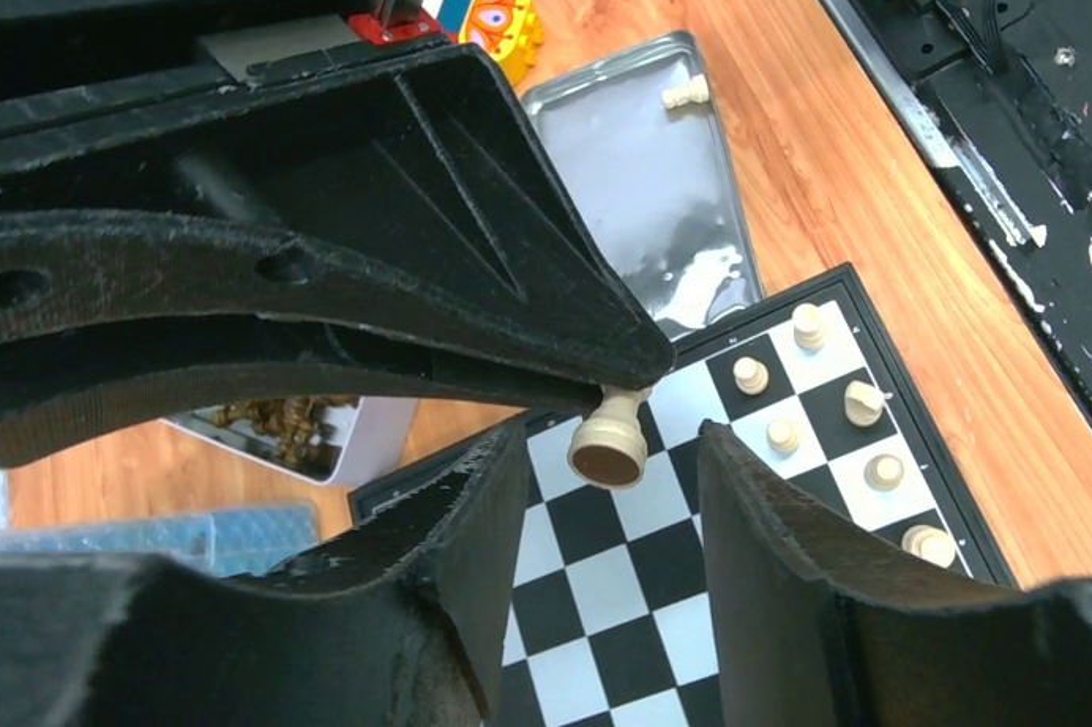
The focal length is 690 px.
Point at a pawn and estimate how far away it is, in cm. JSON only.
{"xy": [609, 450], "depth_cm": 13.8}
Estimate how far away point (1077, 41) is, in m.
0.341
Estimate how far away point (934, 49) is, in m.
0.363
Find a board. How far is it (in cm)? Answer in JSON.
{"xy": [609, 663], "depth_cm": 33.6}
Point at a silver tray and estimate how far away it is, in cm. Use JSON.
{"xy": [638, 152], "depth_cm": 41.5}
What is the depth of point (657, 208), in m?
0.402
